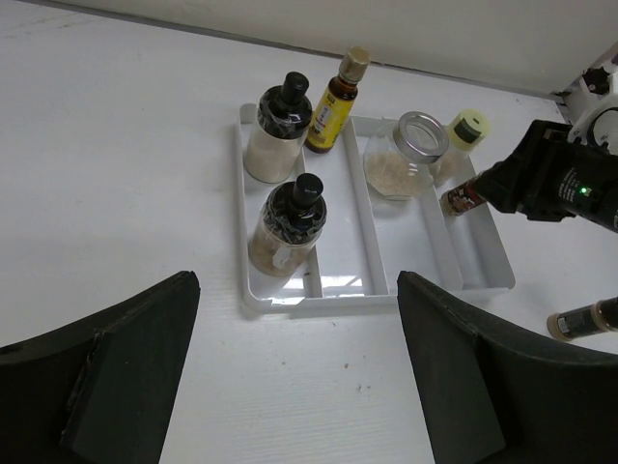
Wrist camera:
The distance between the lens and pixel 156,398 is 11 centimeters.
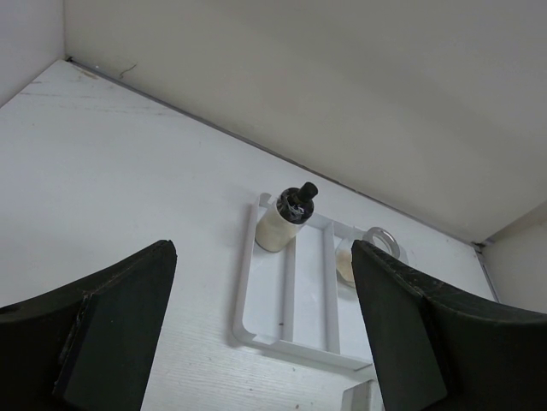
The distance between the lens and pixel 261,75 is 64 centimeters.
